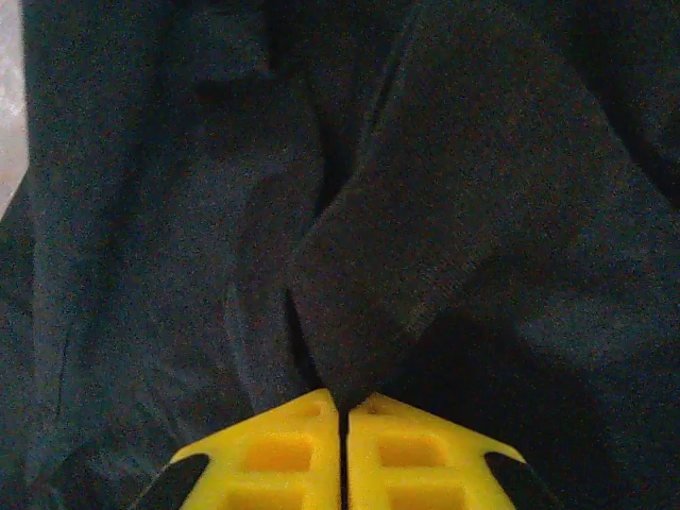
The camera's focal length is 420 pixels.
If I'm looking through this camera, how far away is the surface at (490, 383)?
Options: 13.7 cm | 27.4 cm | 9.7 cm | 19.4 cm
9.7 cm
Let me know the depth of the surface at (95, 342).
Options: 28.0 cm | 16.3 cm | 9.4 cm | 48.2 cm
16.3 cm
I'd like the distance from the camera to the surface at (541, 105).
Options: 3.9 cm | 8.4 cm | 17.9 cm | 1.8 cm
8.4 cm
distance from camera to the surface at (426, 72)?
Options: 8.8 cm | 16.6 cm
8.8 cm
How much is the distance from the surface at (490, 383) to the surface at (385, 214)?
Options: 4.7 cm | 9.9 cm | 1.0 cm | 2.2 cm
4.7 cm
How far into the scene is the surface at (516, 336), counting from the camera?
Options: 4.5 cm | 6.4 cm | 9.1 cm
9.1 cm
